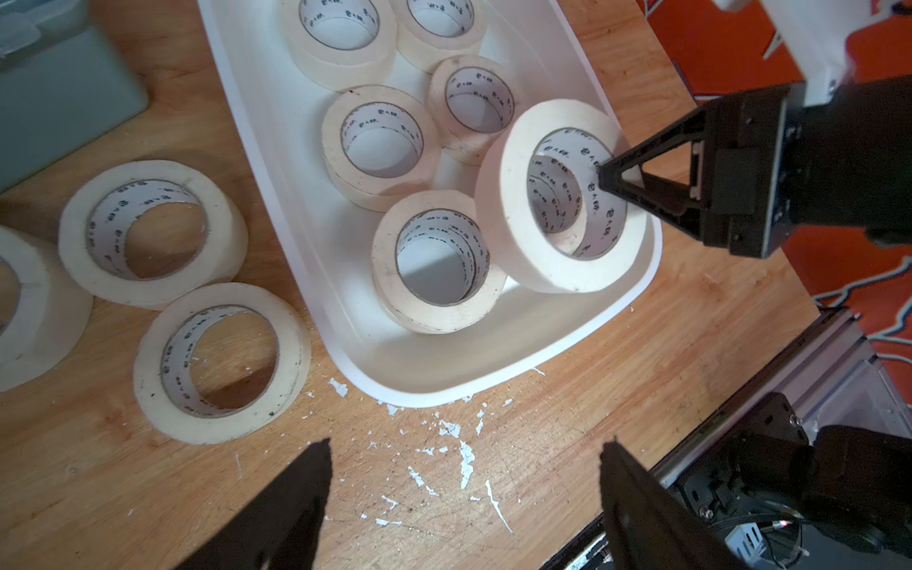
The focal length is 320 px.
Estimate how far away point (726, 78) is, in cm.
51.4
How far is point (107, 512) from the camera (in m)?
0.241
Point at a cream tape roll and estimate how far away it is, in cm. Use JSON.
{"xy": [565, 131], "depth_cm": 22.2}
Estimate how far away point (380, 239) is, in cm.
26.1
